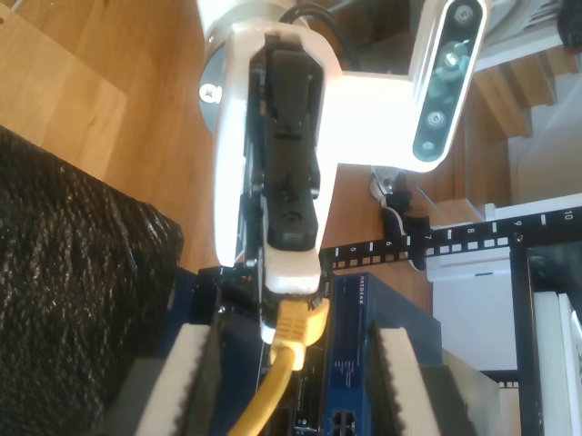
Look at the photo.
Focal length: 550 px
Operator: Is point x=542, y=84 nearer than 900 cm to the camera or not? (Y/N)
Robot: Y
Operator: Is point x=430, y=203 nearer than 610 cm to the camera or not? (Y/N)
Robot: Y
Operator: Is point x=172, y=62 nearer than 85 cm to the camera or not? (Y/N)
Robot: N
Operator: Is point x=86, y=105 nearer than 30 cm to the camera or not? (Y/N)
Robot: N
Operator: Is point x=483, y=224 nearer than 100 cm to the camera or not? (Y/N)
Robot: Y
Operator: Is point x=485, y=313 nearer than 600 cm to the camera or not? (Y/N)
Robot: Y
